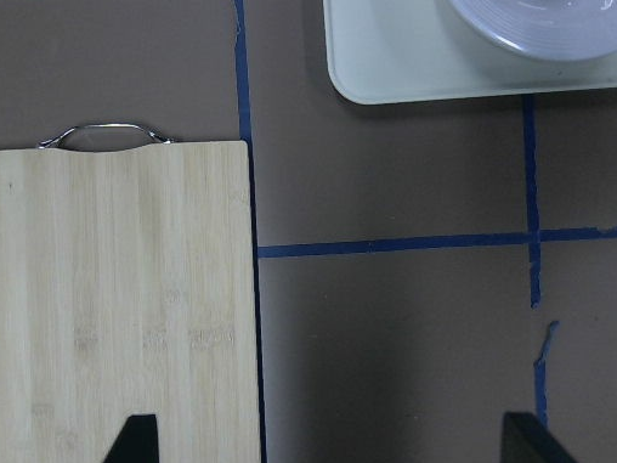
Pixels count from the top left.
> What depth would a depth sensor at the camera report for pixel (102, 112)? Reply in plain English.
The camera is 46.8 centimeters from pixel (102, 112).
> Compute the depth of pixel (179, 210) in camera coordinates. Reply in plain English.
46.2 centimeters or so.
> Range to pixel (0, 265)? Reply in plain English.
About 45.7 centimeters from the camera.
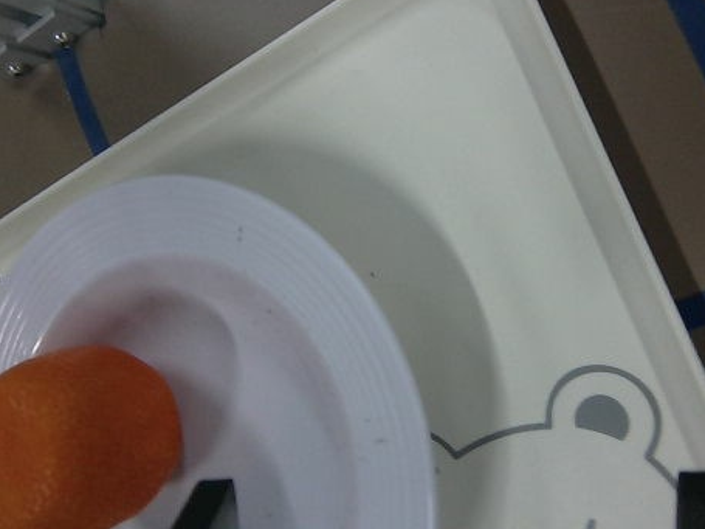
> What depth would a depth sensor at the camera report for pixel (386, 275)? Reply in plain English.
The camera is 26.6 centimeters from pixel (386, 275).
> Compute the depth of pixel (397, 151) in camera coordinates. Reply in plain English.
26.3 centimeters or so.
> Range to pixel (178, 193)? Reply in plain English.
About 27.8 centimeters from the camera.
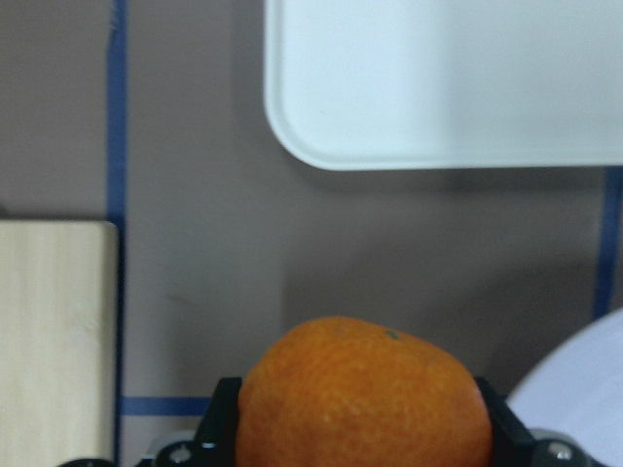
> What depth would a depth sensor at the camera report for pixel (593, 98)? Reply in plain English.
The camera is 21.4 centimeters from pixel (593, 98).
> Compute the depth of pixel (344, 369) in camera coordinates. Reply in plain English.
13.3 centimeters or so.
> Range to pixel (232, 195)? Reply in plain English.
About 21.8 centimeters from the camera.
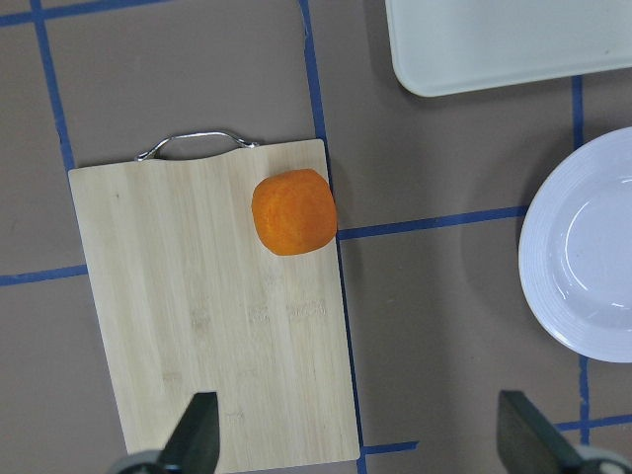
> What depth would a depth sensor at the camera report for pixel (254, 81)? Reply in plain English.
The camera is 42.1 centimeters from pixel (254, 81).
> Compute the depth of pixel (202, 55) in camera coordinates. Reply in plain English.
41.7 centimeters or so.
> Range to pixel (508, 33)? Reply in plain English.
About 41.0 centimeters from the camera.
